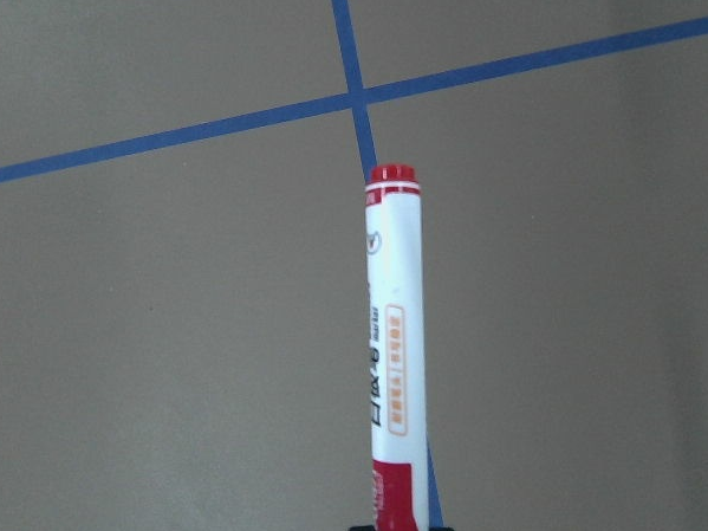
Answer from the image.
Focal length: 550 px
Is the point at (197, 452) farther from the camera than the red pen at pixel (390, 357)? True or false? true
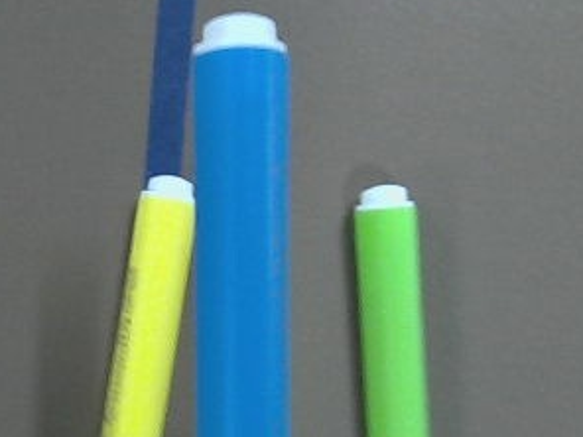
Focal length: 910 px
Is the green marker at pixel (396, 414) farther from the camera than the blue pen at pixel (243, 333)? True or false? true
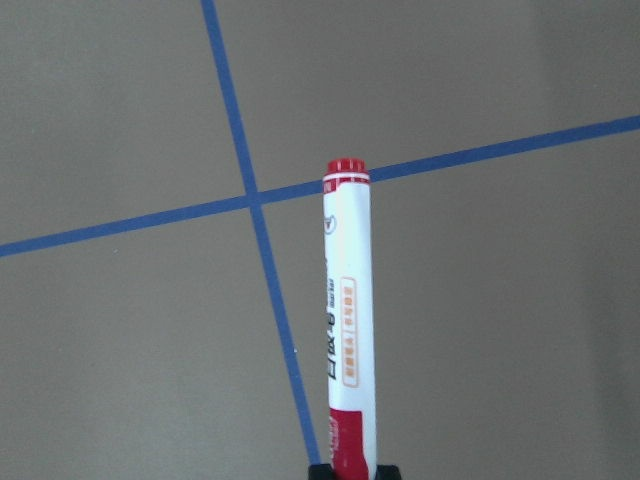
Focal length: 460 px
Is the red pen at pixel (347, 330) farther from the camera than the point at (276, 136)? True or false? false
